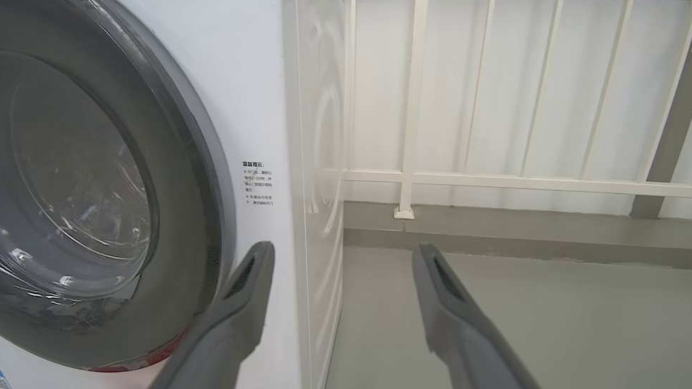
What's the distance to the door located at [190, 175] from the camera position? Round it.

Around 0.32 metres.

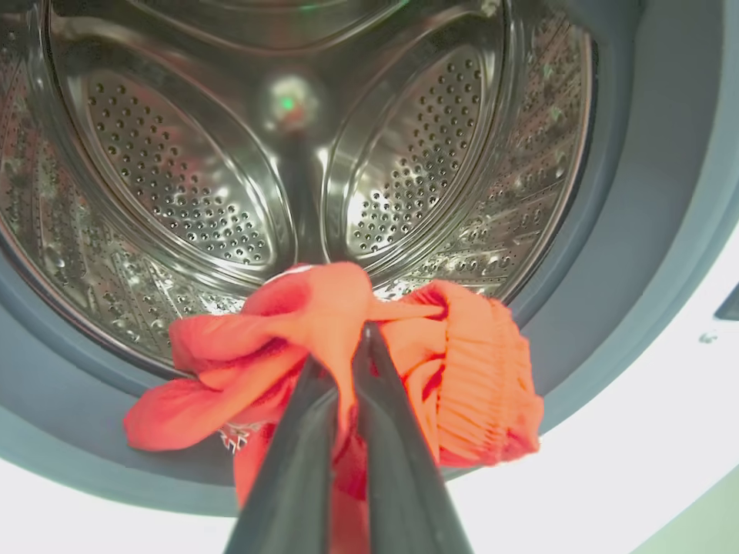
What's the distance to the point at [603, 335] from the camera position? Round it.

Around 0.17 metres.

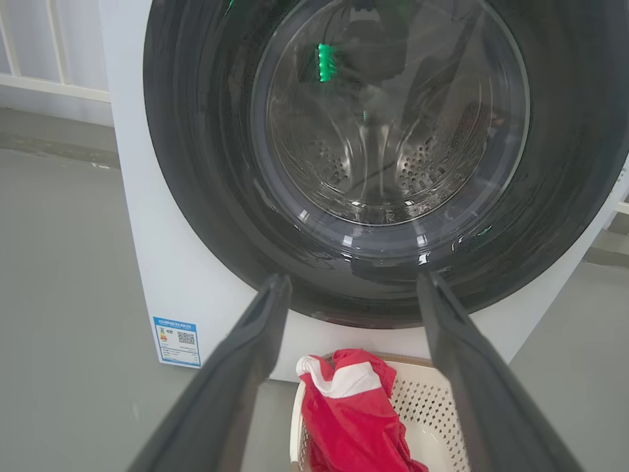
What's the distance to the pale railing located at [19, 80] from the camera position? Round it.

Around 1.30 metres.

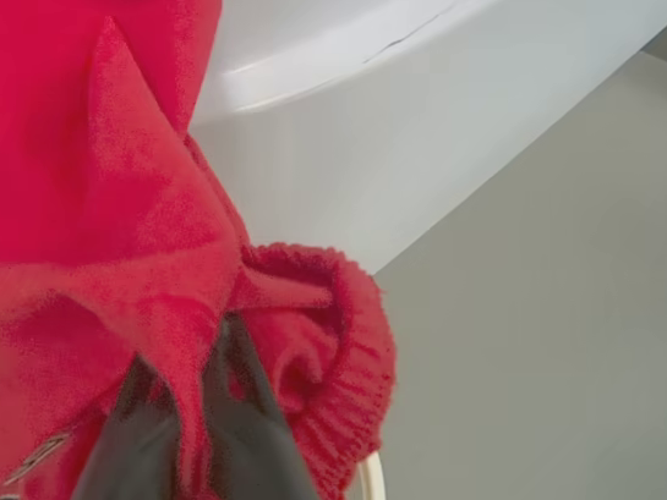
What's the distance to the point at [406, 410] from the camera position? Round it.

Around 0.60 metres.

